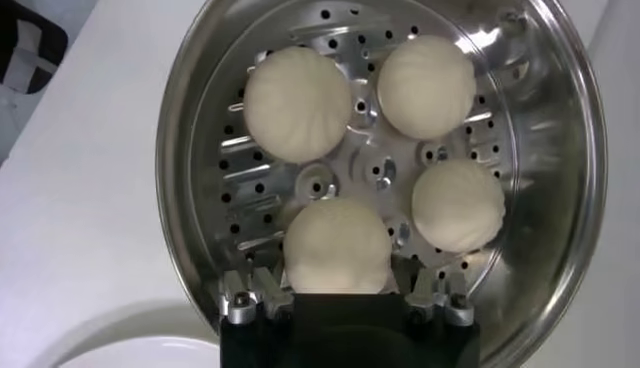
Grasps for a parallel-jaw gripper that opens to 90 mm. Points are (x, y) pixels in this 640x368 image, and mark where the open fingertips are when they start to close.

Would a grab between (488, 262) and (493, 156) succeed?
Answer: No

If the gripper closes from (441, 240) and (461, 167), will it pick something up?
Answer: No

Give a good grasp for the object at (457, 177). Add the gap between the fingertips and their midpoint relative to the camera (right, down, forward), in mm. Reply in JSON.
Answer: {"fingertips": [[438, 258], [463, 150]], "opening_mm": 89, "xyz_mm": [102, 14, 260]}

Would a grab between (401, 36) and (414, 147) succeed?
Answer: Yes

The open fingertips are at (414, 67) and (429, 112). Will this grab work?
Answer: No

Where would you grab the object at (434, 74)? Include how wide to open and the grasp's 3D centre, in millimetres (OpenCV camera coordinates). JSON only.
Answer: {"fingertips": [[395, 37], [440, 143]], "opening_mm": 90, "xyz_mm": [74, -74, 257]}

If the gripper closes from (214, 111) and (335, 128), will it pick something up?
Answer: No

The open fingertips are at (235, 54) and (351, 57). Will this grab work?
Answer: No

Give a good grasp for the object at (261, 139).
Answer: [[278, 45], [294, 174]]

